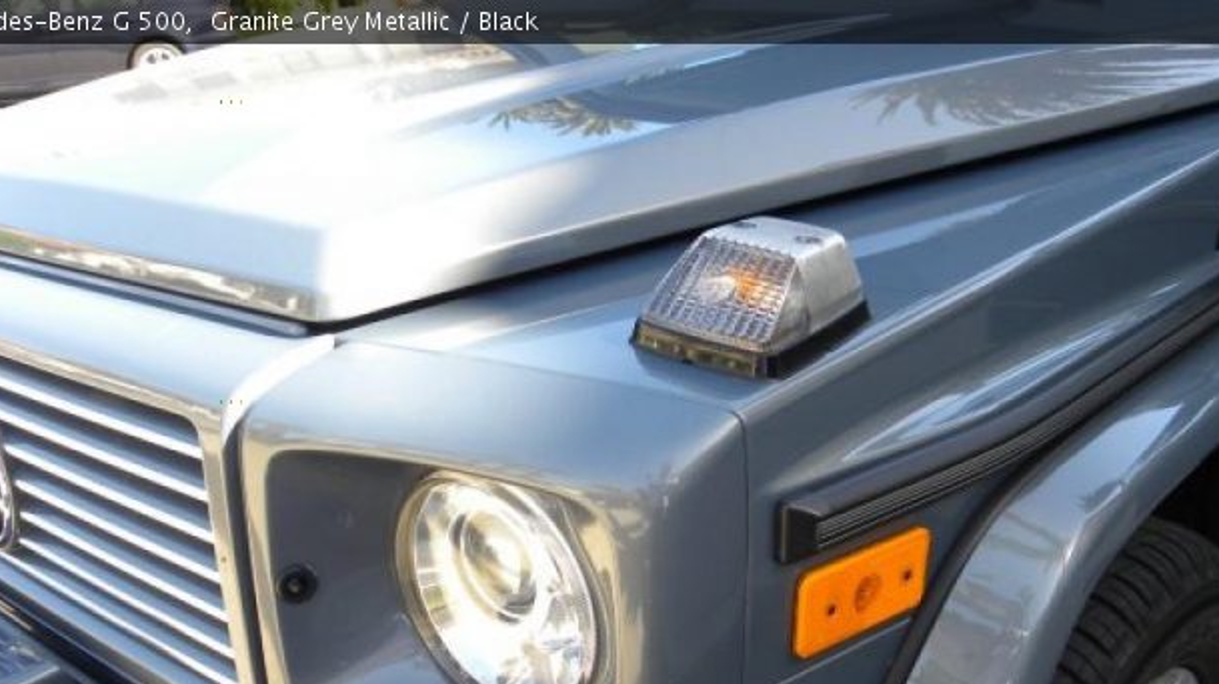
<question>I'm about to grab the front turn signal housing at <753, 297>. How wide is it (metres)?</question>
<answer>0.10 m</answer>
